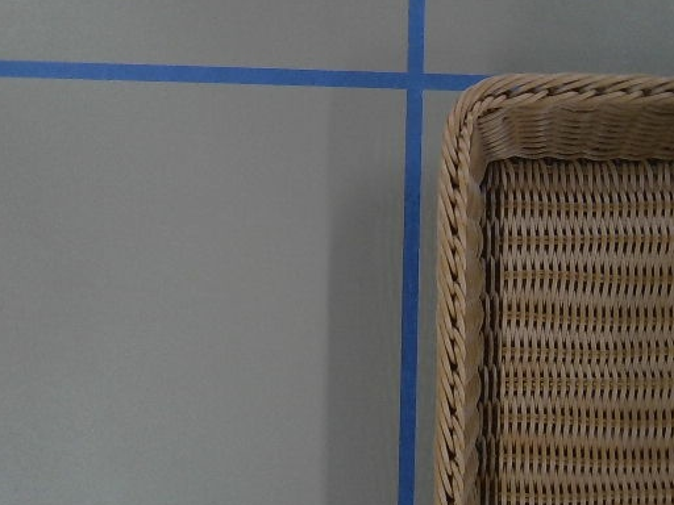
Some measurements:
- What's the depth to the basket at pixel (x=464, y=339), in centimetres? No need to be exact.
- about 30 centimetres
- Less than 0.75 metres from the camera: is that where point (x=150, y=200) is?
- yes
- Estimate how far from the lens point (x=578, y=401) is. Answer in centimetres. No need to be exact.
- about 36 centimetres
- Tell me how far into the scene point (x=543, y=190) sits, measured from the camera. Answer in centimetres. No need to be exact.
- about 36 centimetres
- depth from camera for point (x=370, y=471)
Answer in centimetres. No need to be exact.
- about 38 centimetres
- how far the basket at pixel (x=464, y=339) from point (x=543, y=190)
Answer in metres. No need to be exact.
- about 0.11 metres
